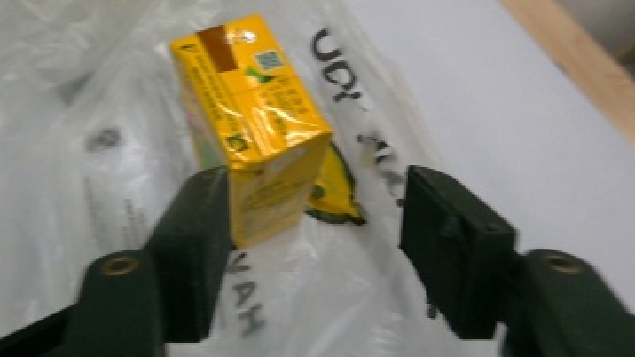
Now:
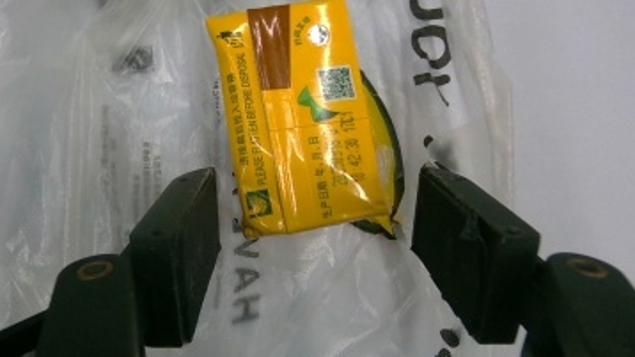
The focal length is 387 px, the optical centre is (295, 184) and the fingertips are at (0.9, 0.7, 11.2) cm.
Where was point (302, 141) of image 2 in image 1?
[256, 97]
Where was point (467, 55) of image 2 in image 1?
[363, 60]
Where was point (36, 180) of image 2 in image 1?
[34, 245]
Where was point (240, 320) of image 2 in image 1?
[249, 331]
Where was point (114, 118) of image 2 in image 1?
[95, 184]
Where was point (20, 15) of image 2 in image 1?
[11, 104]
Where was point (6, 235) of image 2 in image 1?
[13, 296]
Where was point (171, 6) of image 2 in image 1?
[129, 91]
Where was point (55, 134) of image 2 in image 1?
[47, 203]
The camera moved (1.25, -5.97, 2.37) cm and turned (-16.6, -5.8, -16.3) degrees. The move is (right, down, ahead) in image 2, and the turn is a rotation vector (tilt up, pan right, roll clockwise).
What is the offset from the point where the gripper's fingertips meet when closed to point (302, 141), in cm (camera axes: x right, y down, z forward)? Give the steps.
Same point in image 1: (256, 97)
Lens distortion: small
Without the rotation = (256, 97) rotated by (16.6, 5.8, 16.3) degrees = (339, -34)
Disparity in y = -34 - 141 = -175 px
Pixels from centre = -34 - 184 = -218 px
Depth = (focal length · move down - pixels from centre · move ahead) / disparity = (387 · (-5.97) - (-218) · 2.37) / (-175) = (-2310.39 - (-516.66)) / (-175) = -1793.73 / (-175) = 10.2 cm
Right of the camera = (x - centre x) · depth / focal length = (302 - 295) · 10.2 / 387 = 0.2 cm
Down from the camera = (y - centre y) · depth / focal length = (141 - 184) · 10.2 / 387 = -1.1 cm
From the fingertips = (right, down, depth) - fingertips = (0.2, -1.1, 10.2) - (0.9, 0.7, 11.2) = (-0.7, -1.8, -1.0) cm
Is that point where the fingertips would close? no
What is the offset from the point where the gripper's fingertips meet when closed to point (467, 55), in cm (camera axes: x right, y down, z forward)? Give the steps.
Same point in image 1: (363, 60)
Lens distortion: small
Without the rotation = (363, 60) rotated by (16.6, 5.8, 16.3) degrees = (473, -49)
Disparity in y = -49 - 55 = -104 px
Pixels from centre = -49 - 184 = -233 px
Depth = (focal length · move down - pixels from centre · move ahead) / disparity = (387 · (-5.97) - (-233) · 2.37) / (-104) = (-2310.39 - (-552.21)) / (-104) = -1758.18 / (-104) = 16.9 cm
Right of the camera = (x - centre x) · depth / focal length = (467 - 295) · 16.9 / 387 = 7.5 cm
Down from the camera = (y - centre y) · depth / focal length = (55 - 184) · 16.9 / 387 = -5.6 cm
From the fingertips = (right, down, depth) - fingertips = (7.5, -5.6, 16.9) - (0.9, 0.7, 11.2) = (6.6, -6.3, 5.7) cm
Is that point where the fingertips would close? no
